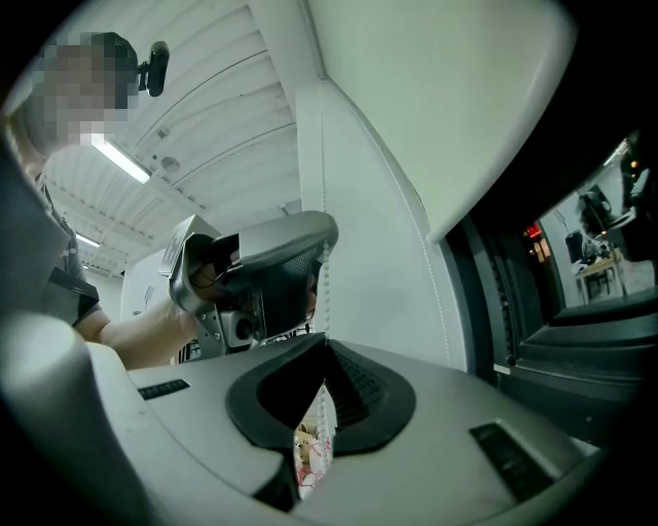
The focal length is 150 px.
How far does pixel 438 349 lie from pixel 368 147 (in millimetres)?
458

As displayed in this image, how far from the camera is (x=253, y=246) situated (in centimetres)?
11.5

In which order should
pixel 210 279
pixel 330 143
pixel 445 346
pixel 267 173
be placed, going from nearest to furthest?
pixel 210 279
pixel 445 346
pixel 330 143
pixel 267 173

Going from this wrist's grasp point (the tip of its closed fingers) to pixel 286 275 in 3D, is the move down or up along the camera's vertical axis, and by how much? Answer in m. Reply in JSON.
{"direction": "up", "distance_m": 0.040}

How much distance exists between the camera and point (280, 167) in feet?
5.378

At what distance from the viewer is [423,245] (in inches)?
9.54

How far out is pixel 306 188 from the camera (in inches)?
13.02

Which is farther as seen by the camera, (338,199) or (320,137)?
(320,137)

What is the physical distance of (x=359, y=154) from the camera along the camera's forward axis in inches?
13.16

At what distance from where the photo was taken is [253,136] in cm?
119.6

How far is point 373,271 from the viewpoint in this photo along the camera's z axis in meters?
0.249

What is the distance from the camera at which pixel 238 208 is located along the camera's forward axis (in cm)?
191.2

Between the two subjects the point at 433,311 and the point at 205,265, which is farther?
the point at 433,311

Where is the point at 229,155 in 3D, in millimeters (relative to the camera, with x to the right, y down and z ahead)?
(-1027, -1138, 1322)

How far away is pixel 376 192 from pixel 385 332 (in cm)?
26.0

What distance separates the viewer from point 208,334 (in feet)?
0.378

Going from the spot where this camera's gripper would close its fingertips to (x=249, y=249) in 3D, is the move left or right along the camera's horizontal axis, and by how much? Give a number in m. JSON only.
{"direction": "left", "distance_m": 0.052}

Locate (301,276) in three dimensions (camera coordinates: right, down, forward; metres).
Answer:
(-0.022, 0.015, 0.142)

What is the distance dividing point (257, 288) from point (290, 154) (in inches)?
72.51

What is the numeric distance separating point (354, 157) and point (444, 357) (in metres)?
0.444

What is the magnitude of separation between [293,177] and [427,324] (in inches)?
80.97

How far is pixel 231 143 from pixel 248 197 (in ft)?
2.524

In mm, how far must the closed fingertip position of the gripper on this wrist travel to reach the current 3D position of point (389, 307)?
162

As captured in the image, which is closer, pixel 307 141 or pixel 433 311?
pixel 433 311

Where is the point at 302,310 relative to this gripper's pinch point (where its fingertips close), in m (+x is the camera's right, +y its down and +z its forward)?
(-0.015, -0.005, 0.038)

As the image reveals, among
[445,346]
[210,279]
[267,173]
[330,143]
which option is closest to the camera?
[210,279]

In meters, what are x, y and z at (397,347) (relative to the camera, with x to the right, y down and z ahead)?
(0.109, 0.132, 0.205)
